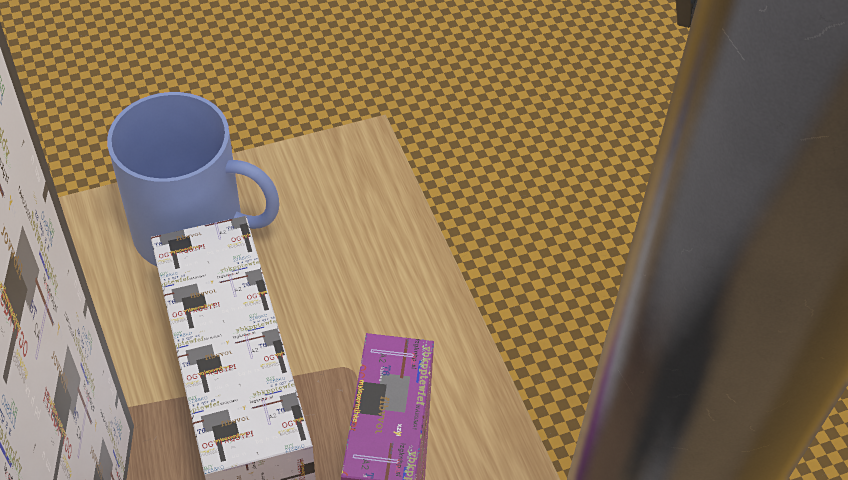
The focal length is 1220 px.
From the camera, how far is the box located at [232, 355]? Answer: 81.5cm.
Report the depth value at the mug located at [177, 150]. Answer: 95.3cm.
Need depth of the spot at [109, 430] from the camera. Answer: 64.2cm.
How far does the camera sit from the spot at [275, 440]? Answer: 77.8cm.
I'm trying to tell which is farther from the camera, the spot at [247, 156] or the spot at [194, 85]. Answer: The spot at [194, 85].
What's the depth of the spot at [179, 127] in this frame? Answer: 93.2cm.
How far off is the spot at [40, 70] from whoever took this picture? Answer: 233.7cm.
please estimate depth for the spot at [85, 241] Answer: 95.4cm.
